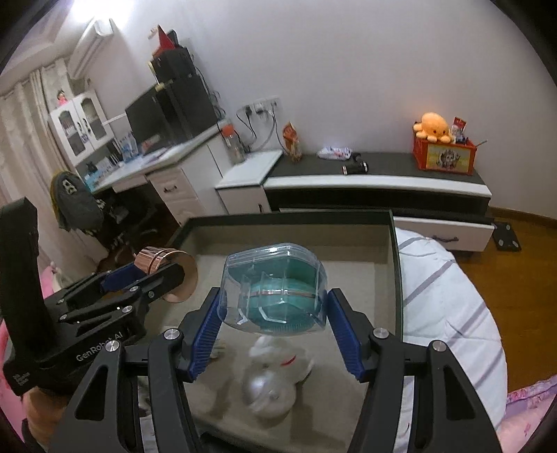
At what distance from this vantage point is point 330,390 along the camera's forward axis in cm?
14.7

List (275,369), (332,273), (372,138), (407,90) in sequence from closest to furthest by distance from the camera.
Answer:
(275,369)
(332,273)
(407,90)
(372,138)

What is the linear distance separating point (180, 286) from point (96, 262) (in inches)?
99.22

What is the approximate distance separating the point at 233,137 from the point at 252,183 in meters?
0.387

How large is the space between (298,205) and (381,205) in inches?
16.35

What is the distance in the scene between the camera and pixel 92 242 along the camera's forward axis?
5.617 ft

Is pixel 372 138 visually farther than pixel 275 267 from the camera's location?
Yes

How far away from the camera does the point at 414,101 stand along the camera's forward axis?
767mm

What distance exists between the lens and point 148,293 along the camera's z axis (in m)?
0.125

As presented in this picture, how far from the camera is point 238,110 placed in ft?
3.814

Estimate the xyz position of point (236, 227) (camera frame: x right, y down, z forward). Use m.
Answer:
(-0.052, -0.017, 0.290)

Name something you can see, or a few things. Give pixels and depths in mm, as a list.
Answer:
- cylinder (187, 275): 173 mm
- box (289, 220): 256 mm
- striped white bedspread (449, 307): 155 mm

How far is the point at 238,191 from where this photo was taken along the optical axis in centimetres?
114.2

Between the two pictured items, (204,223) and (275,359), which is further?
(204,223)

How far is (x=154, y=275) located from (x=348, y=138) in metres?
1.230

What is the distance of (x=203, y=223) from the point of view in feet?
1.004

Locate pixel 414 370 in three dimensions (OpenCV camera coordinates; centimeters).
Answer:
(5.3, 5.0, 5.7)

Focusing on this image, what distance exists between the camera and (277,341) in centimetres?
15.1
